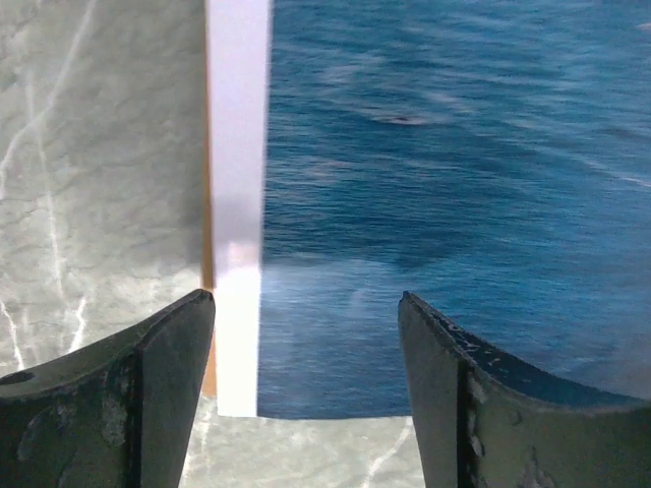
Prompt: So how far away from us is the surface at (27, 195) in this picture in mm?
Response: 142mm

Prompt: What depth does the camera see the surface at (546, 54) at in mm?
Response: 130mm

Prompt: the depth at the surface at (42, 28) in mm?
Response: 119mm

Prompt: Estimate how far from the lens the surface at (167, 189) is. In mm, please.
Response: 145mm

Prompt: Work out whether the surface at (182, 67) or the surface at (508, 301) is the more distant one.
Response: the surface at (508, 301)

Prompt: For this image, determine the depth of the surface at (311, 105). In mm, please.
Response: 133mm

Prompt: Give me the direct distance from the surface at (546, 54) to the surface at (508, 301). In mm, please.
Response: 92mm

